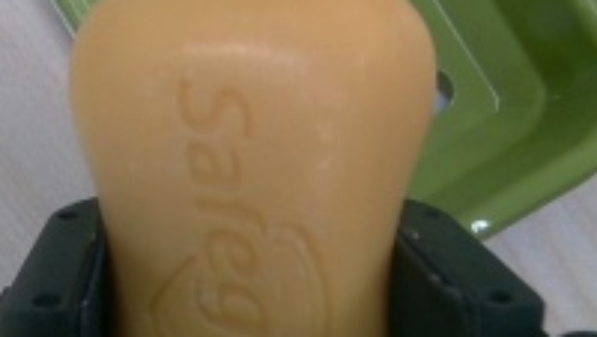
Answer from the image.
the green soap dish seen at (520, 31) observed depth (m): 0.156
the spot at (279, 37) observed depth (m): 0.072
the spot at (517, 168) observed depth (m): 0.143
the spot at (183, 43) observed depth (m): 0.071
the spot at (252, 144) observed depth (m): 0.071
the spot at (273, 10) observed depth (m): 0.074
